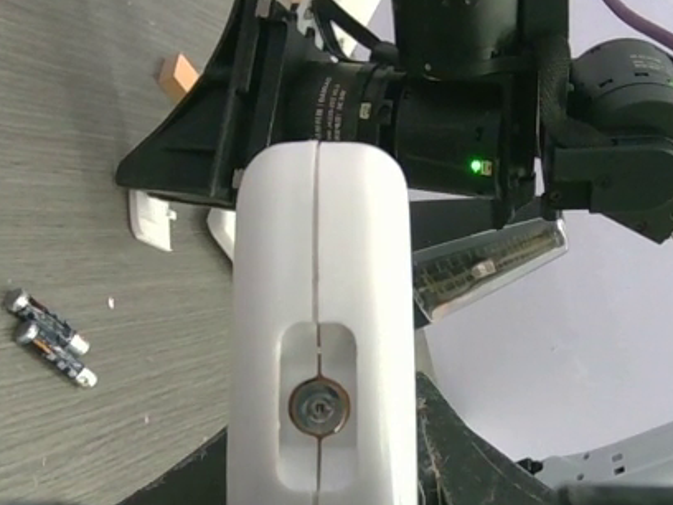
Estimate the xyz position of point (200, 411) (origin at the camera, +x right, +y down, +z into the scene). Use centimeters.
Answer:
(-7.8, 9.2, 40.8)

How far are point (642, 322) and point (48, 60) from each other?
652 millimetres

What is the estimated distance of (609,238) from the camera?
0.785 metres

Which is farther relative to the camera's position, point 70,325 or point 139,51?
point 139,51

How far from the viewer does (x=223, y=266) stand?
476mm

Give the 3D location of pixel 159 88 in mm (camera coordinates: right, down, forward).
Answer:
(-112, -104, 465)

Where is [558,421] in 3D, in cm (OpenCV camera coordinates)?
(25.9, 19.7, 80.8)

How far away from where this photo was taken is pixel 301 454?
59 mm

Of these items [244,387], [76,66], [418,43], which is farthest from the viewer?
[76,66]

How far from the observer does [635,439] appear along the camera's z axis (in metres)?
0.477

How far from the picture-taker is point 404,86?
0.321 m

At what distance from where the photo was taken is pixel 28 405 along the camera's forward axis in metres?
0.304

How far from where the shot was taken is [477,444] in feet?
0.326

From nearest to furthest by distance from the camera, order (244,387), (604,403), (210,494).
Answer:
(244,387) < (210,494) < (604,403)

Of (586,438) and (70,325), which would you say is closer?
(70,325)

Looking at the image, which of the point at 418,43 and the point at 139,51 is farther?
the point at 139,51

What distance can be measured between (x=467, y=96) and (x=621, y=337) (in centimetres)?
56.5

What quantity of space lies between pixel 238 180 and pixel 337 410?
294 mm

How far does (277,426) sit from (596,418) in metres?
0.811

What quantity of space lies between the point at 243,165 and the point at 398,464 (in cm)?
30.2

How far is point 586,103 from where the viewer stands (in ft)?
0.979

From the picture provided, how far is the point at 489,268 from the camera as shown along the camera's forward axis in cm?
60.3

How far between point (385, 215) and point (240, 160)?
11.51 inches
